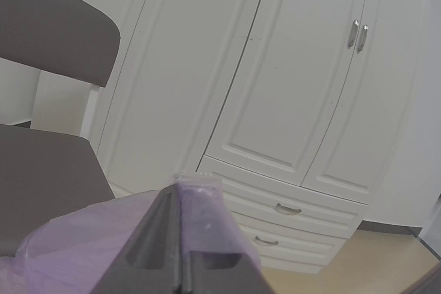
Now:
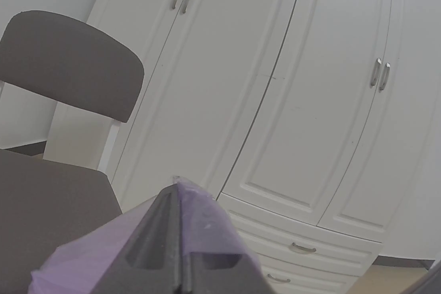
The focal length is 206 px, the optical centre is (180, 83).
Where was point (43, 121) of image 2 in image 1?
[27, 100]
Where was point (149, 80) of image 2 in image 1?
[127, 46]
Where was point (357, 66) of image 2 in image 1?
[334, 28]
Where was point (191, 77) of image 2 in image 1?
[169, 41]
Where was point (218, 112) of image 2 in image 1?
[197, 75]
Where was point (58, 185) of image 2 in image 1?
[39, 150]
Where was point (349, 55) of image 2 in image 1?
[325, 17]
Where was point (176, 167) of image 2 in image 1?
[159, 132]
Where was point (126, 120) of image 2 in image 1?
[104, 84]
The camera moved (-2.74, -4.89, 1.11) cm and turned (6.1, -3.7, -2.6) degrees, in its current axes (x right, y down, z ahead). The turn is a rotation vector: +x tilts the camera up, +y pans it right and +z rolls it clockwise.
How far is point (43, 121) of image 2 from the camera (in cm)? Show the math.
In image 1: (27, 100)
Lens distortion: too large to triangulate
Depth ~ 107.1 cm
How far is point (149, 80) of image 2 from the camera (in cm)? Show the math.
In image 1: (127, 46)
Lens distortion: small
Without the rotation = (127, 46) rotated by (-6.1, 3.7, 2.6) degrees = (143, 67)
Parallax in y = 67 - 80 = -13 px
Pixels from centre = 67 - 83 = -16 px
Depth = (focal length * move down - pixels from centre * move ahead) / parallax = (206 * (-4.89) - (-16) * 1.11) / (-13) = (-1007.34 - (-17.76)) / (-13) = -989.58 / (-13) = 76.1 cm
